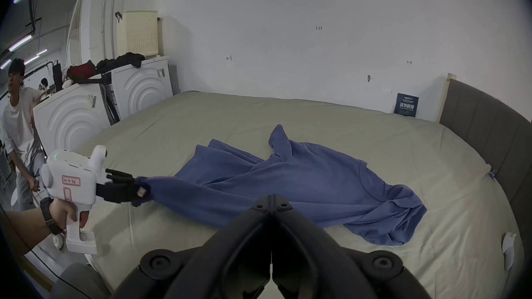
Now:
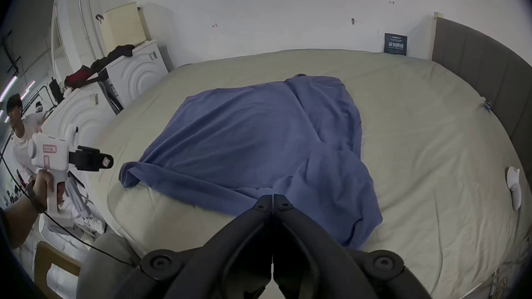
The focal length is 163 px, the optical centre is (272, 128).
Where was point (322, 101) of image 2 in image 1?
[339, 176]
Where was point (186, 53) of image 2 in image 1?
[195, 79]
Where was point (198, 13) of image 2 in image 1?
[215, 41]
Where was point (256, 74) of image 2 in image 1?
[266, 125]
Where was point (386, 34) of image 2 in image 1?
[399, 95]
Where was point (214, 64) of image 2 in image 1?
[221, 99]
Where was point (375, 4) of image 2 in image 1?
[392, 63]
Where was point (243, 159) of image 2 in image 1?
hidden
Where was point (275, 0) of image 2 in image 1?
[295, 44]
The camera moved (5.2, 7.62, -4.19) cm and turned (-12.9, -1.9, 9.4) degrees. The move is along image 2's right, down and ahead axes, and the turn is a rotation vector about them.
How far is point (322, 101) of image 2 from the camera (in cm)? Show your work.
Match in image 1: (339, 176)
Lens distortion: too large to triangulate
Depth by eye: about 41.4 cm
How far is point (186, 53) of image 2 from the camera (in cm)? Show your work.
Match in image 1: (195, 79)
Lens distortion: too large to triangulate
Depth by eye: about 124.8 cm
